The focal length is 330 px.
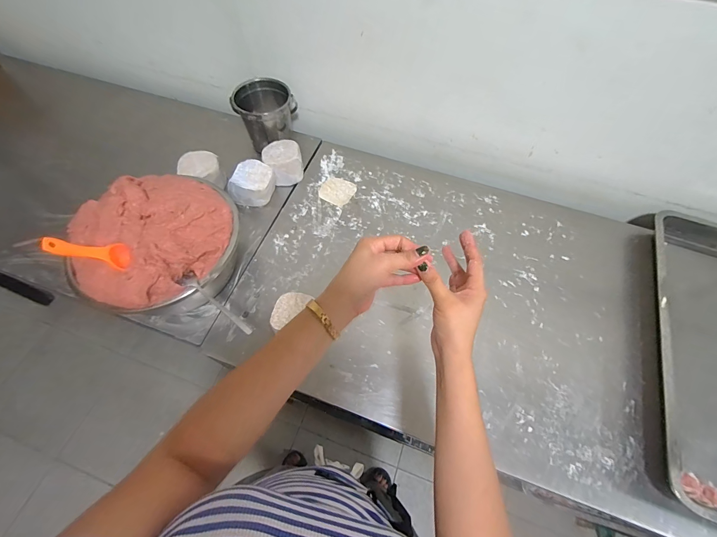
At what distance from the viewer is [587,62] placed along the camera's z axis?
60.1 cm

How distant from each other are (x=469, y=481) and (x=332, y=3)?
0.823 metres

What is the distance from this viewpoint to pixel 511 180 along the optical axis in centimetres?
84.3

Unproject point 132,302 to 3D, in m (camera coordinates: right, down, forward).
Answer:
(-0.352, 0.052, 0.513)

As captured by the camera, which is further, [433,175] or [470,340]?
[433,175]

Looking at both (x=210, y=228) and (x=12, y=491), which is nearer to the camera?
(x=210, y=228)

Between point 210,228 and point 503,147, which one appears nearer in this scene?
point 210,228

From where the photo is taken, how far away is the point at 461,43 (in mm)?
641

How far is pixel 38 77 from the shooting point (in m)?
1.006

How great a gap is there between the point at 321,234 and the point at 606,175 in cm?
67.1

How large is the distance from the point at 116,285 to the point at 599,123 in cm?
94.0

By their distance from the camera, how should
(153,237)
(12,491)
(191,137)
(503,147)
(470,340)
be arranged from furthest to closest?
(12,491)
(191,137)
(503,147)
(153,237)
(470,340)

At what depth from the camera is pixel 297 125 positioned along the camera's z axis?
90.1 centimetres

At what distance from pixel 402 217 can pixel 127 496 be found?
0.666 m

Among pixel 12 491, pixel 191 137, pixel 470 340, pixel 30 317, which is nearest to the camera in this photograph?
pixel 470 340

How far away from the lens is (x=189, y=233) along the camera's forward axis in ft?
1.812

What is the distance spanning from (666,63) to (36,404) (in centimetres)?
226.8

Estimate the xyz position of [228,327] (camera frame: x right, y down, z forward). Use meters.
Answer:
(-0.251, 0.114, 0.635)

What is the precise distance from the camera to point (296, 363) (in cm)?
33.8

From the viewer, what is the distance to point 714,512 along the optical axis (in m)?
0.472

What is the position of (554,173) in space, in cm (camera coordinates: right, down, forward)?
(46.9, -22.9, 79.0)

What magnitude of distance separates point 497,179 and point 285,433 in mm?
1148

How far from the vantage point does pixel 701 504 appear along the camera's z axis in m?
0.494
